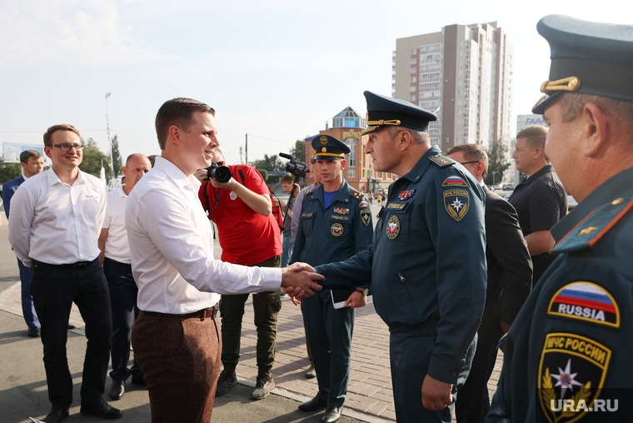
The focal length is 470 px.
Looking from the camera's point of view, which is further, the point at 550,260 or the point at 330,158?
the point at 330,158

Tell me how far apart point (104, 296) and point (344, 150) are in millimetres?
2651

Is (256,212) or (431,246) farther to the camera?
(256,212)

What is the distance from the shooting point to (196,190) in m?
2.82

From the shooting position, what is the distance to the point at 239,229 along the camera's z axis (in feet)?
15.1

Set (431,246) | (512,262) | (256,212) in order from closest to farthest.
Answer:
1. (431,246)
2. (512,262)
3. (256,212)

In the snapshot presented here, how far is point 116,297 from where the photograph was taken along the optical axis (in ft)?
15.8

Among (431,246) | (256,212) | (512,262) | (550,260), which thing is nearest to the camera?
(431,246)

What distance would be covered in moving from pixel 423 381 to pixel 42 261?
343 cm

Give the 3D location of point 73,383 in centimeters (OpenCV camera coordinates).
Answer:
(-247, 175, 479)

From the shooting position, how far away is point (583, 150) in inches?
45.7

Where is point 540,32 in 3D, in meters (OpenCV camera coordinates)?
(0.63, -0.51, 1.33)

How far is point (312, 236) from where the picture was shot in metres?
4.43

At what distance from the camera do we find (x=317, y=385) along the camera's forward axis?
4559 millimetres

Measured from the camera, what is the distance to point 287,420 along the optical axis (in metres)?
3.90

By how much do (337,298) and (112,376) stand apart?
244 cm

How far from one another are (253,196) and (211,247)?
1669mm

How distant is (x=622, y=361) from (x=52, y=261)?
14.0 ft

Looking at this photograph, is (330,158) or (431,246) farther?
(330,158)

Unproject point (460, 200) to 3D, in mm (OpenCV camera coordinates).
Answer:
(704, -55, 2301)

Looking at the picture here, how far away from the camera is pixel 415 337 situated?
2398mm

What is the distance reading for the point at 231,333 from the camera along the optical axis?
180 inches

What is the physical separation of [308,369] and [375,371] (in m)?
0.71
